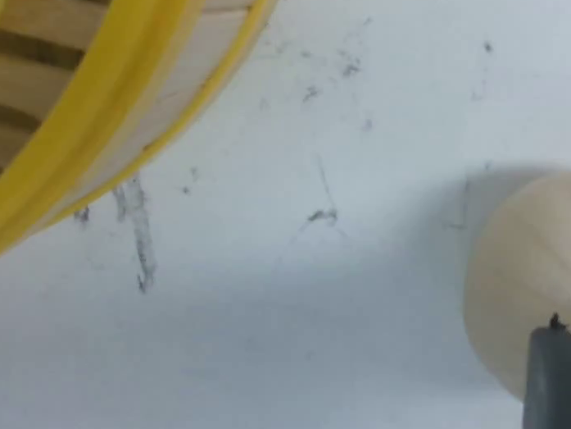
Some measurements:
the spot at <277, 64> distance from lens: 17cm.
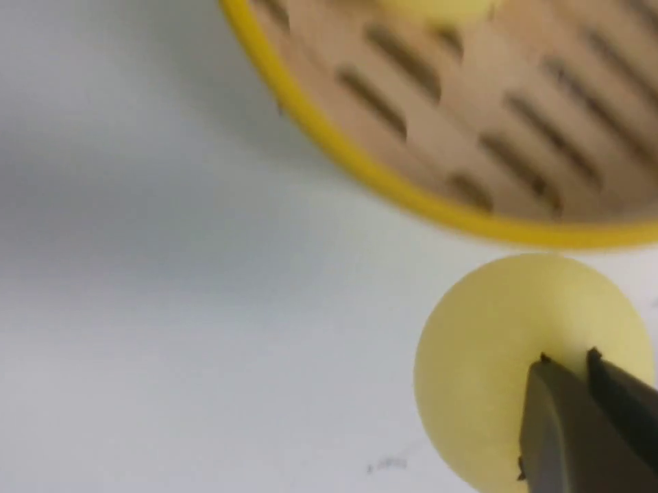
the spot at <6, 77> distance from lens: 25cm.
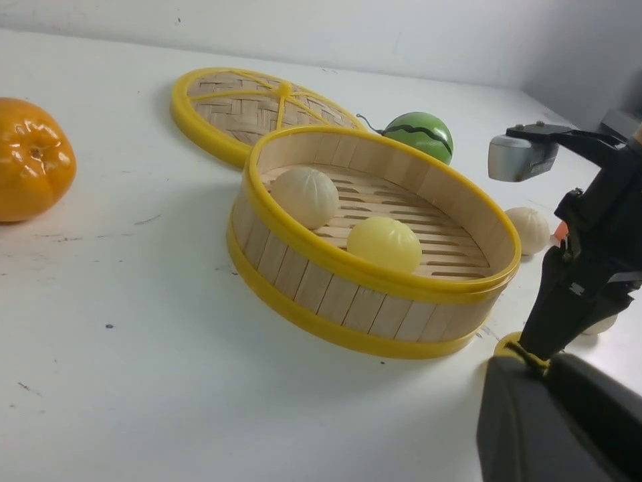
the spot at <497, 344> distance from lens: 46cm.
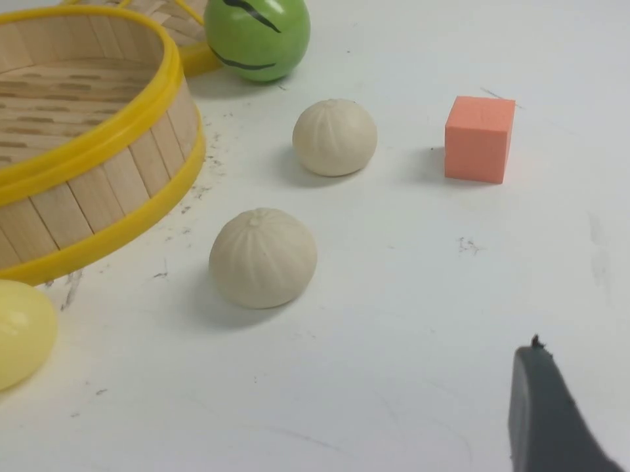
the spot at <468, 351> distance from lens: 26cm.
